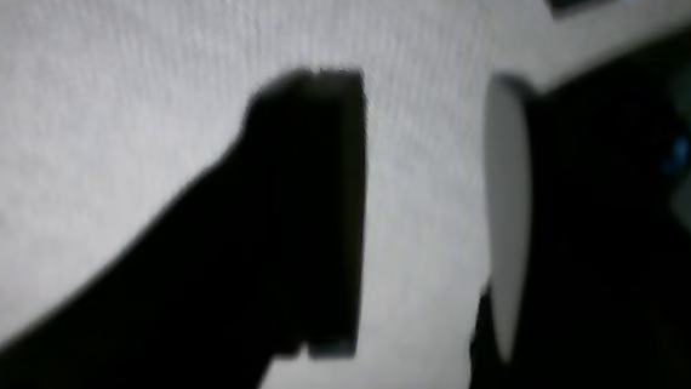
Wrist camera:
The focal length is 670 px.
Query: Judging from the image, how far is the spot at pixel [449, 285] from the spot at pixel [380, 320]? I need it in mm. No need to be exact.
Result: 152
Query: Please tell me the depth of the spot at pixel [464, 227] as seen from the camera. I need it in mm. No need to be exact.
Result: 948
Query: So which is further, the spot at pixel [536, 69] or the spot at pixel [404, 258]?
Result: spot at pixel [404, 258]
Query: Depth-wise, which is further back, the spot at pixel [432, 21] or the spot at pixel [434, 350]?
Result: spot at pixel [434, 350]
